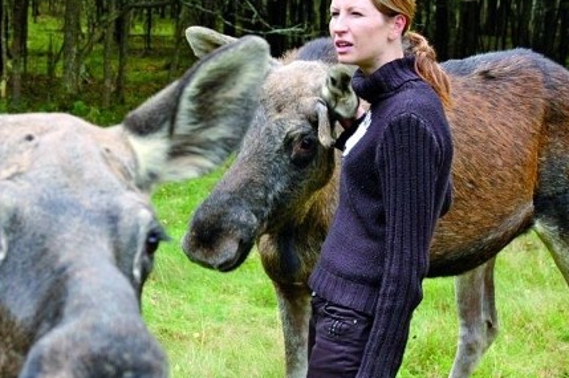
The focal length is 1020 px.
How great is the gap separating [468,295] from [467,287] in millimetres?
61

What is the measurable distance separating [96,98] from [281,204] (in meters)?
19.6

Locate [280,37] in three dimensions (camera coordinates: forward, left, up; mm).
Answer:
(28224, 114, 4175)

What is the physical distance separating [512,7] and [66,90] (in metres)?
26.5

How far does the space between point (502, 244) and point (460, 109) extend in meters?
0.90

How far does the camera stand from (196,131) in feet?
11.7

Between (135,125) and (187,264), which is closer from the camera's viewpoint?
(135,125)

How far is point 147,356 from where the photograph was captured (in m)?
2.47

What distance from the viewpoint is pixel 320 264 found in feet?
13.2

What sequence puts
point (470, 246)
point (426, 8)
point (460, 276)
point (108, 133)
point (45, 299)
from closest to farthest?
point (45, 299), point (108, 133), point (470, 246), point (460, 276), point (426, 8)

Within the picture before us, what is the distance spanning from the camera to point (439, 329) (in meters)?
8.34

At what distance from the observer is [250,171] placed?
16.7 feet

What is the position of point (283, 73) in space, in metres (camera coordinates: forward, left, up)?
(5.39, 0.01, 0.61)

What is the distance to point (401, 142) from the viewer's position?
3.63 meters

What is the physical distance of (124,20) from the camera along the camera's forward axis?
83.0 feet

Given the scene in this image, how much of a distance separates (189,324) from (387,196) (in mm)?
5140

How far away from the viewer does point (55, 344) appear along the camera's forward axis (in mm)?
2404

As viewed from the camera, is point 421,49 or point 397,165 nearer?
point 397,165

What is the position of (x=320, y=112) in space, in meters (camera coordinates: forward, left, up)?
(4.86, -0.17, 0.37)

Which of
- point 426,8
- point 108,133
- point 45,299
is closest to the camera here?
point 45,299

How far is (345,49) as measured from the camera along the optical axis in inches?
154

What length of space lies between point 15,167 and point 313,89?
99.4 inches
